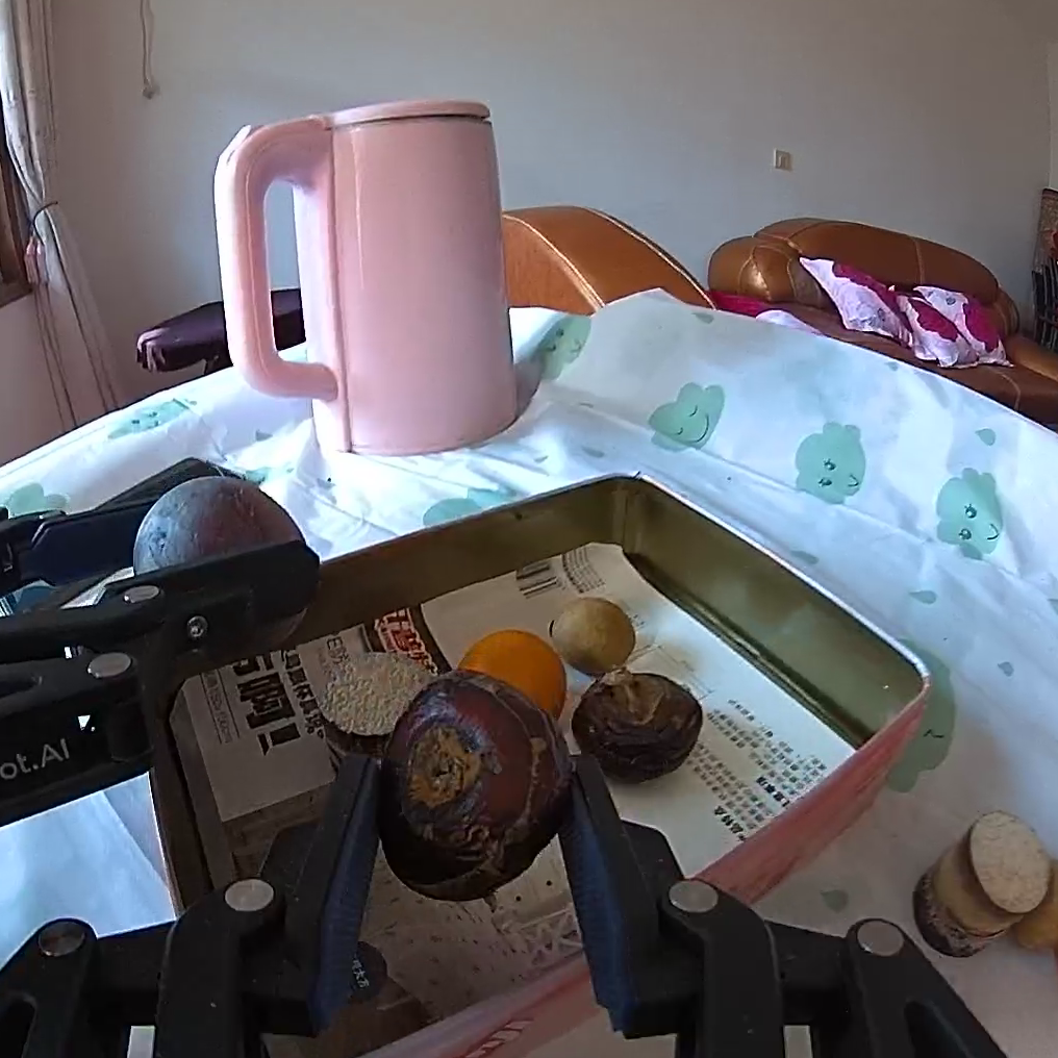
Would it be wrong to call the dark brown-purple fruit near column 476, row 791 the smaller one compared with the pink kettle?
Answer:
no
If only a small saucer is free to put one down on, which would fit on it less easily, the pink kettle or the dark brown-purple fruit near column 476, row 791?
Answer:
the pink kettle
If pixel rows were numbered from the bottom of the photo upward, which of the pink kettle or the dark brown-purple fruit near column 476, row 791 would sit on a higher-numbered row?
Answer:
the pink kettle
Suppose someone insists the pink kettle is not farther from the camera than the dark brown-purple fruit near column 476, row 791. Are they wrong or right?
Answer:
wrong
